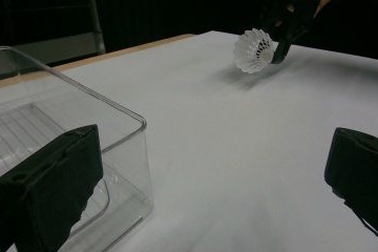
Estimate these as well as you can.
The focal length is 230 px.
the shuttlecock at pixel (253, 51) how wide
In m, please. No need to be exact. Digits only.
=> 0.07
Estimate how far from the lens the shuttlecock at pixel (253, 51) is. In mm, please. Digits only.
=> 371
